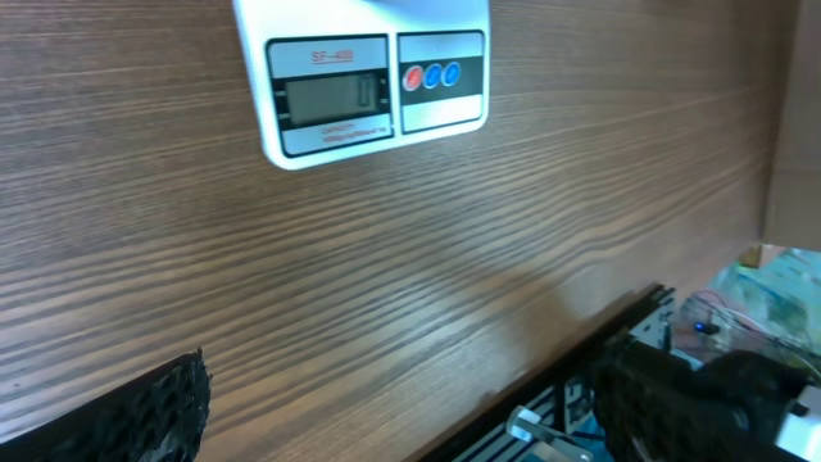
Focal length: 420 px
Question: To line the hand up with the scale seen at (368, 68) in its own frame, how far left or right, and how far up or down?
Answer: The alignment correction needed for the scale seen at (368, 68) in the tool frame is 2.2 centimeters left and 5.3 centimeters up.

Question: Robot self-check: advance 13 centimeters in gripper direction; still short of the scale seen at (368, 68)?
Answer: yes

